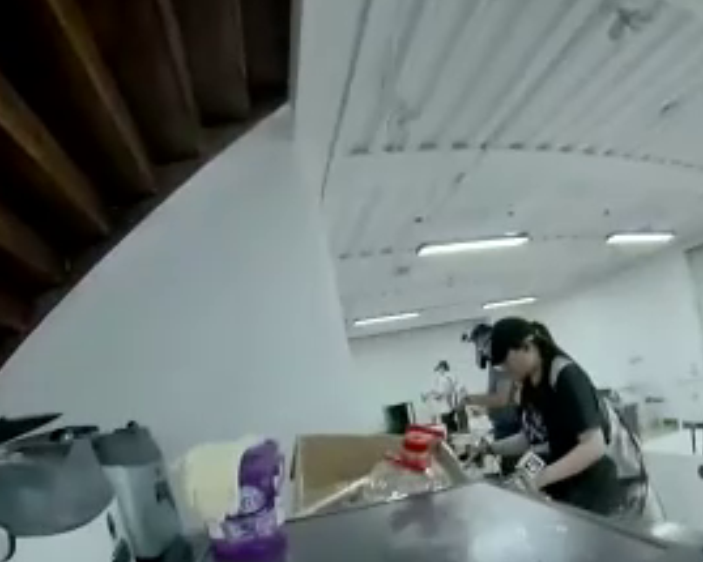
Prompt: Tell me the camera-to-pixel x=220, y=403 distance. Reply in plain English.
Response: 1.55 m or so.

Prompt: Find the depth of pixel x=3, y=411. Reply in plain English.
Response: It's roughly 1.25 m from the lens.

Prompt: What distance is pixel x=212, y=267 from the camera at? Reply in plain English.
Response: It's roughly 1.69 m from the lens.

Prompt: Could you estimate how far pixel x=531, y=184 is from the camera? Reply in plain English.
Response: Looks like 3.55 m.

